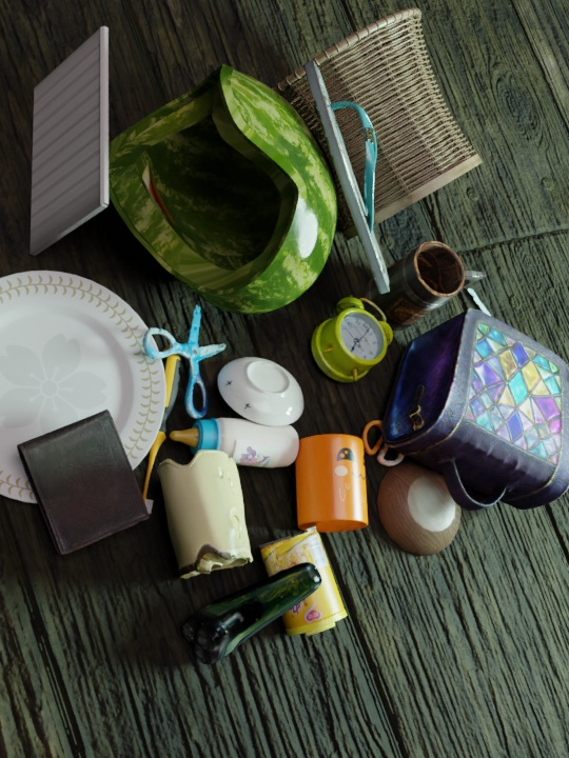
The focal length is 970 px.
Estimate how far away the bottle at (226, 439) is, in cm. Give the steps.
Edge pixels: (169, 433), (297, 452)
True size parallel to the image plane ≈ 14.3 cm
Apparent size = √((297 - 169)² + (452 - 433)²) = 129 px
Depth = focal length × true size / apparent size = 970 × 14.3 / 129 = 107.5 cm
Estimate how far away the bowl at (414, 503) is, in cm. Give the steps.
Edge pixels: (416, 464), (416, 555)
True size parallel to the image plane ≈ 10.9 cm
Apparent size = 555 - 464 = 91 px
Depth = focal length × true size / apparent size = 970 × 10.9 / 91 = 116.2 cm
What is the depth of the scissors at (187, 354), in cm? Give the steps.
Edge pixels: (147, 329), (205, 415)
True size parallel to the image plane ≈ 11.4 cm
Apparent size = √((205 - 147)² + (415 - 329)²) = 104 px
Depth = focal length × true size / apparent size = 970 × 11.4 / 104 = 106.3 cm
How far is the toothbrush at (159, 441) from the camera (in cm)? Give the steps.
Edge pixels: (175, 354), (149, 512)
True size parallel to the image plane ≈ 17.1 cm
Apparent size = √((175 - 149)² + (512 - 354)²) = 160 px
Depth = focal length × true size / apparent size = 970 × 17.1 / 160 = 103.7 cm
